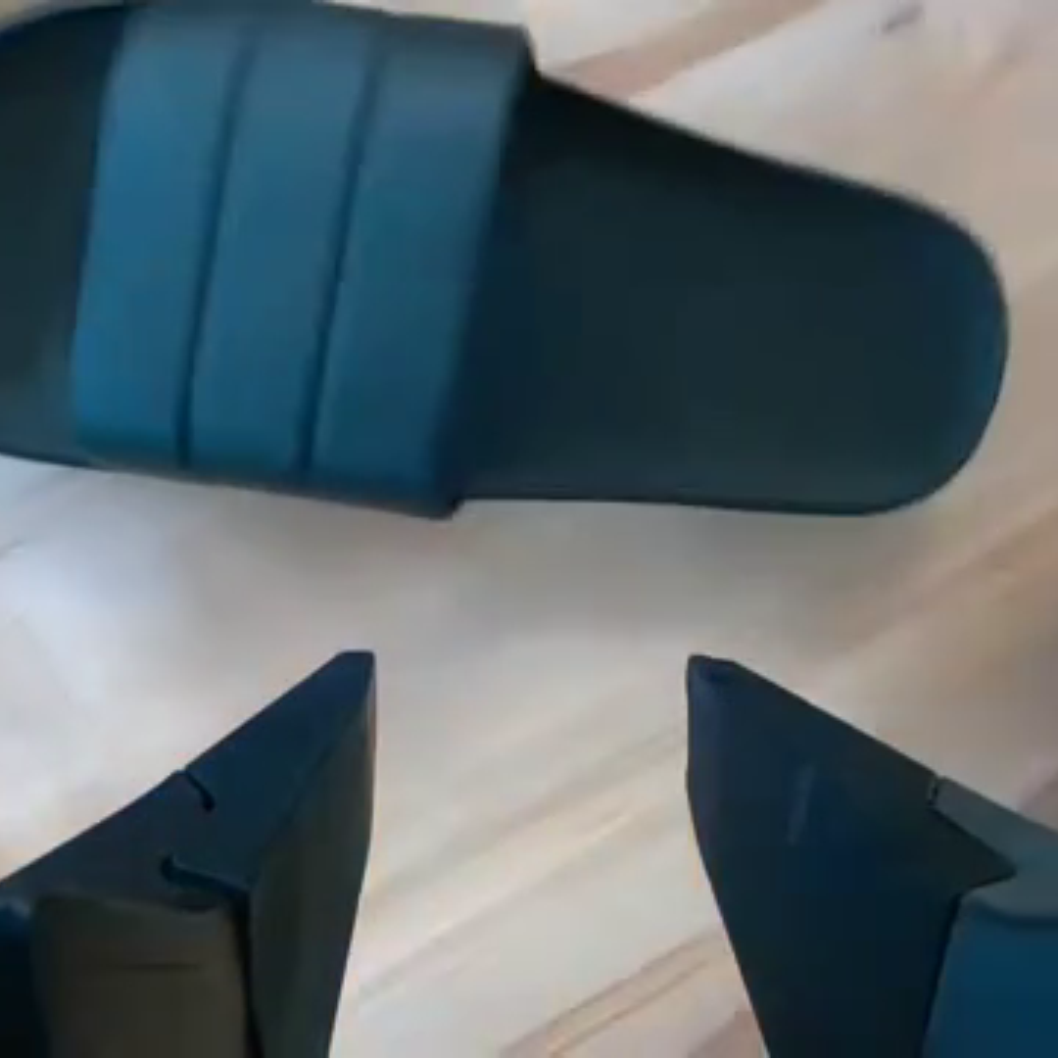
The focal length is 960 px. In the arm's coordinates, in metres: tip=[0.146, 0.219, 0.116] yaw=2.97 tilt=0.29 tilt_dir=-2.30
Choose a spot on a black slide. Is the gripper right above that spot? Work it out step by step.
Black slide: pixel (248, 245)
Spot straight below the gripper: (420, 557)
Error right in the image ~ -0.037 m
Error up in the image ~ 0.066 m
Image right, in the arm's axes = (cos(yaw), sin(yaw)) = (cos(2.97), sin(2.97)) = (-0.985, 0.171)
Image up, in the arm's axes = (-sin(yaw), cos(yaw)) = (-0.171, -0.985)
Move = error right * image right + error up * image up = -0.037 * (-0.985, 0.171) + 0.066 * (-0.171, -0.985) = (0.025, -0.071) m
Goal = tip + move = (0.146, 0.219) + (0.025, -0.071) = (0.171, 0.148) m
Length of the move = sqrt(0.025**2 + (-0.071)**2) = 0.075 m
Lined up (within 0.02 m)? 0.075 >= 0.02, so no
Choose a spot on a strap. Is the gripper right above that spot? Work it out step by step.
Strap: pixel (307, 121)
Spot straight below the gripper: (420, 557)
Error right in the image ~ -0.026 m
Error up in the image ~ 0.088 m
Image right, in the arm's axes = (cos(yaw), sin(yaw)) = (cos(2.97), sin(2.97)) = (-0.985, 0.171)
Image up, in the arm's axes = (-sin(yaw), cos(yaw)) = (-0.171, -0.985)
Move = error right * image right + error up * image up = -0.026 * (-0.985, 0.171) + 0.088 * (-0.171, -0.985) = (0.011, -0.091) m
Goal = tip + move = (0.146, 0.219) + (0.011, -0.091) = (0.157, 0.128) m
Length of the move = sqrt(0.011**2 + (-0.091)**2) = 0.092 m
Lined up (within 0.02 m)? 0.092 >= 0.02, so no
